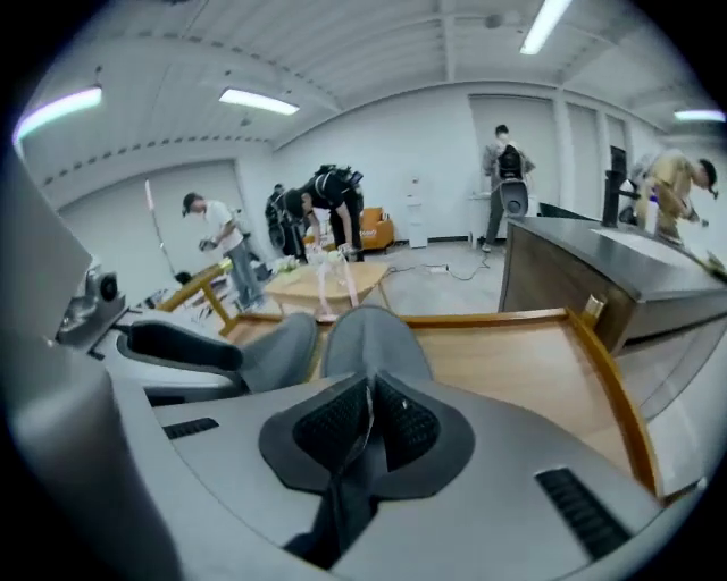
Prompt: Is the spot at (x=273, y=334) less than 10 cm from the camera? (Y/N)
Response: N

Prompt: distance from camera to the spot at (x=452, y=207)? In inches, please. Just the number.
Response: 99.7

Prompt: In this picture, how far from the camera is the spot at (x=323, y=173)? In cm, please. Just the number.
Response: 132.2

